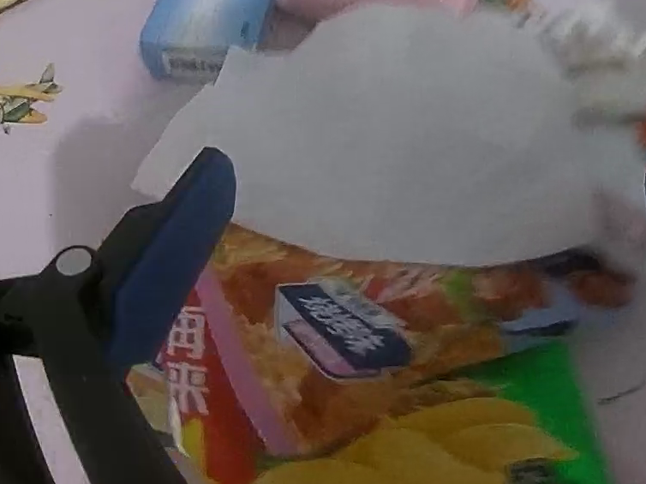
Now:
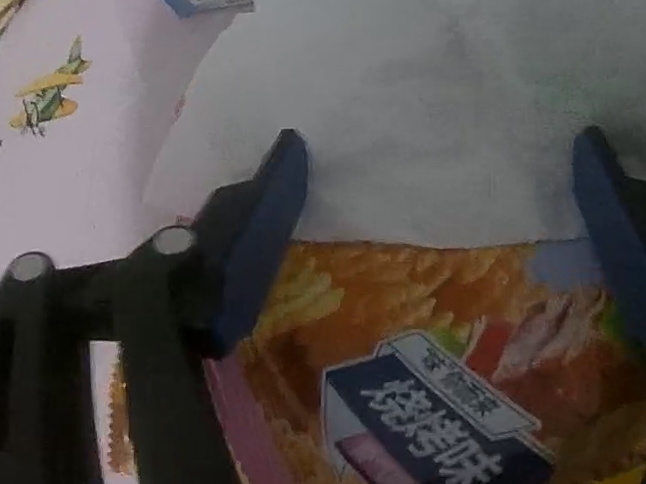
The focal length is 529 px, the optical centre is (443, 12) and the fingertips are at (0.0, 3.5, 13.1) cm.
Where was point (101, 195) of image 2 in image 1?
[61, 194]
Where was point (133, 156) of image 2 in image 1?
[99, 169]
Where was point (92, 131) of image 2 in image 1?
[56, 142]
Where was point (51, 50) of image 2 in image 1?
[24, 66]
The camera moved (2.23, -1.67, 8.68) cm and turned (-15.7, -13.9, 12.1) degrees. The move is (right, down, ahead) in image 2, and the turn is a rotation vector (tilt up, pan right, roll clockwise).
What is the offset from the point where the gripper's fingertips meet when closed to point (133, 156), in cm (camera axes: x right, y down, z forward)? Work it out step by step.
Match in image 1: (99, 169)
Lens distortion: too large to triangulate
Estimated depth ≈ 18.0 cm
Right of the camera ≈ -12.4 cm
Down from the camera ≈ 5.8 cm
From the fingertips = (right, down, depth) - fingertips = (-12.4, 5.8, 18.0) - (0.0, 3.5, 13.1) = (-12.4, 2.3, 4.9) cm
Would closing now pinch that exact spot? no
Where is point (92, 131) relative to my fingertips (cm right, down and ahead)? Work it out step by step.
Match in image 1: (56, 142)
Lens distortion: too large to triangulate
Estimated depth ≈ 19.2 cm
Right of the camera ≈ -15.6 cm
Down from the camera ≈ 5.3 cm
From the fingertips = (right, down, depth) - fingertips = (-15.6, 5.3, 19.2) - (0.0, 3.5, 13.1) = (-15.6, 1.8, 6.1) cm
Would closing now pinch that exact spot? no
